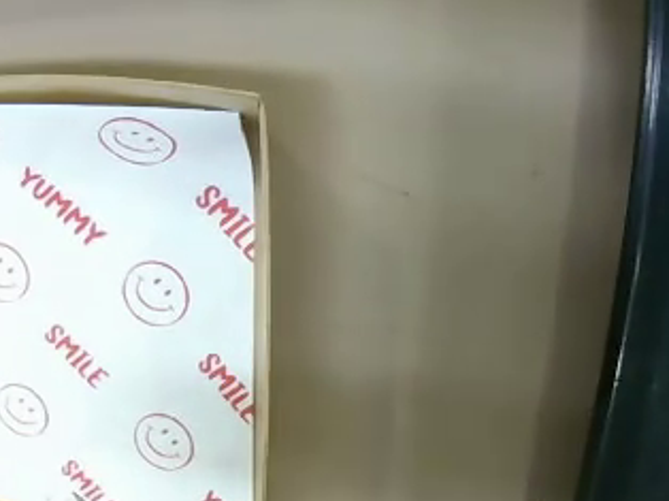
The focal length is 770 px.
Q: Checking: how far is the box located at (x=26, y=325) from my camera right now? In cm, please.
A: 20.0 centimetres.
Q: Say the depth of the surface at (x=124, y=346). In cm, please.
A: It's roughly 19.8 centimetres from the lens.
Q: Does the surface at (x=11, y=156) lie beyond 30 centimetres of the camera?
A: No.
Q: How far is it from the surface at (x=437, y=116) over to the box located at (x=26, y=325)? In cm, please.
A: Roughly 12.2 centimetres.
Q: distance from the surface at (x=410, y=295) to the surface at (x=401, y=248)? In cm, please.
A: Roughly 1.1 centimetres in a straight line.
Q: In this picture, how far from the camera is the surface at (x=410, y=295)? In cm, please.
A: It's 18.0 centimetres away.
